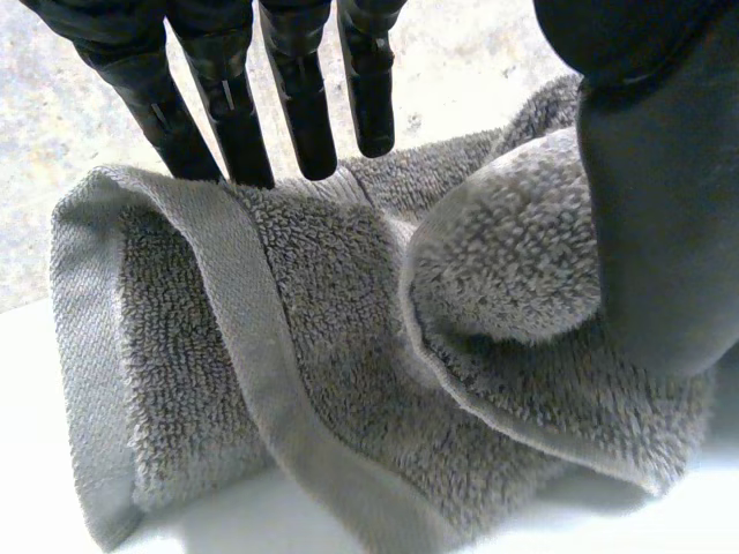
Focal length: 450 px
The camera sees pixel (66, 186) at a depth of 57.0 cm.
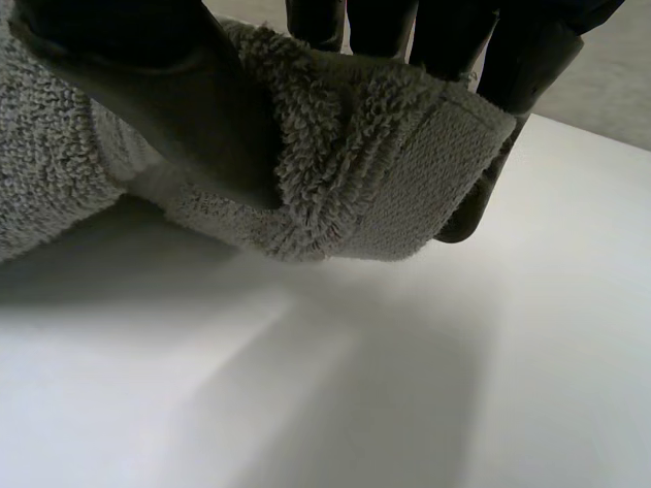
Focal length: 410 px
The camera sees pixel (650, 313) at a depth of 23.8 cm.
